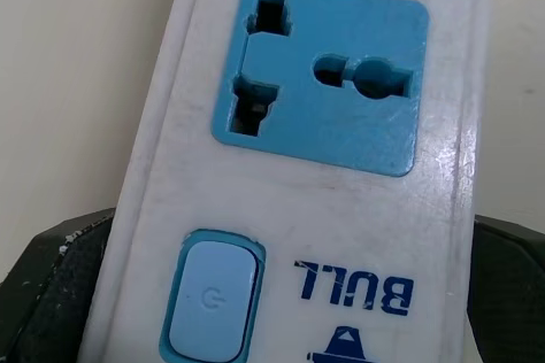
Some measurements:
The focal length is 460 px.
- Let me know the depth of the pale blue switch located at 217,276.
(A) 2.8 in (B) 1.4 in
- (A) 2.8 in
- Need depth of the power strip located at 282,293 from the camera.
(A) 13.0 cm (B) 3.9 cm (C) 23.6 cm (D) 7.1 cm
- (D) 7.1 cm
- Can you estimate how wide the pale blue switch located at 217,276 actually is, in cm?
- 1.1 cm
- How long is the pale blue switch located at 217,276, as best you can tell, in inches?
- 0.7 in
